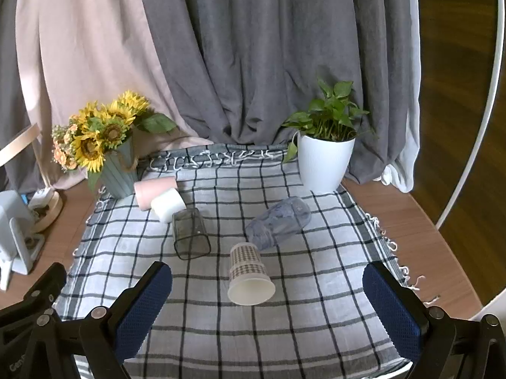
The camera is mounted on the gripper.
Compared to 0.05 m, is the white plant pot located at [323, 160] wider?
1. No
2. Yes
Answer: 2.
Which is the more faraway one, the white cup located at [251, 286] or the white plant pot located at [323, 160]?
1. the white plant pot
2. the white cup
Answer: 1.
Of the checked cloth located at [319, 334] and the pink cup located at [151, 187], which one is farther from the camera?
1. the pink cup
2. the checked cloth
Answer: 1.
